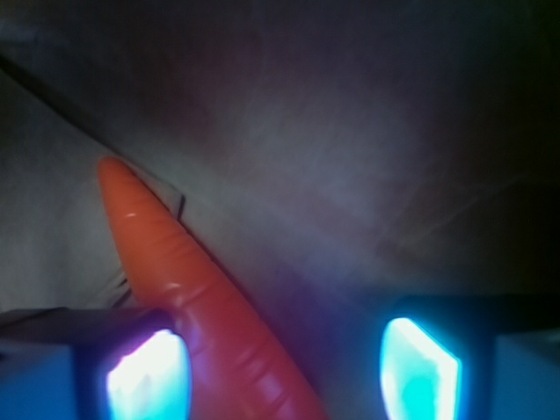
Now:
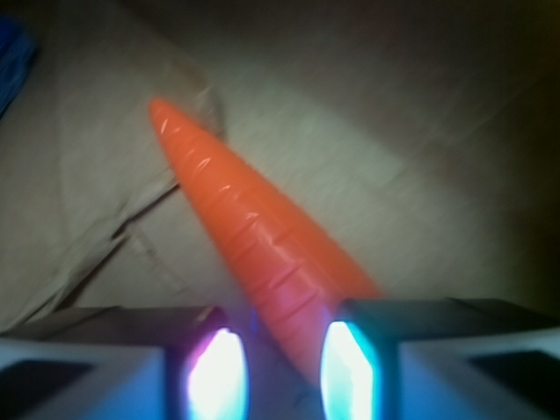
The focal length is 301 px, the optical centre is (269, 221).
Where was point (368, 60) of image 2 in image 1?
[312, 149]
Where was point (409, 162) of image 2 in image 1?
[362, 260]
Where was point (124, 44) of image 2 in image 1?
[45, 142]
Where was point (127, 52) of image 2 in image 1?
[50, 151]
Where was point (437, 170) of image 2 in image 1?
[392, 267]
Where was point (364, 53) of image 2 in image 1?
[307, 141]
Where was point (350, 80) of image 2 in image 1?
[293, 174]
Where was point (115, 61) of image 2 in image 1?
[38, 163]
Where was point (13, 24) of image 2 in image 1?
out of view
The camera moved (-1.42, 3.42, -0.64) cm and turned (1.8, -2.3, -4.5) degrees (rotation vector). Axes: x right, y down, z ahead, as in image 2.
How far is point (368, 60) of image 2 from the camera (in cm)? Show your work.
Match in image 1: (312, 149)
Lens distortion: small
Without the rotation = (312, 149) rotated by (-1.8, 2.3, 4.5) degrees = (329, 163)
Parallax in y = 163 - 60 = 103 px
Pixels from centre = 163 - 221 = -58 px
Depth = (focal length * move down - pixels from centre * move ahead) / parallax = (301 * 3.42 - (-58) * (-0.64)) / 103 = (1029.42 - 37.12) / 103 = 992.3 / 103 = 9.6 cm
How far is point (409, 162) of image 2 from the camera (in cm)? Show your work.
Match in image 1: (362, 260)
Lens distortion: small
Without the rotation = (362, 260) rotated by (-1.8, 2.3, 4.5) degrees = (372, 278)
Parallax in y = 278 - 162 = 116 px
Pixels from centre = 278 - 221 = 57 px
Depth = (focal length * move down - pixels from centre * move ahead) / parallax = (301 * 3.42 - 57 * (-0.64)) / 116 = (1029.42 - (-36.48)) / 116 = 1065.9 / 116 = 9.2 cm
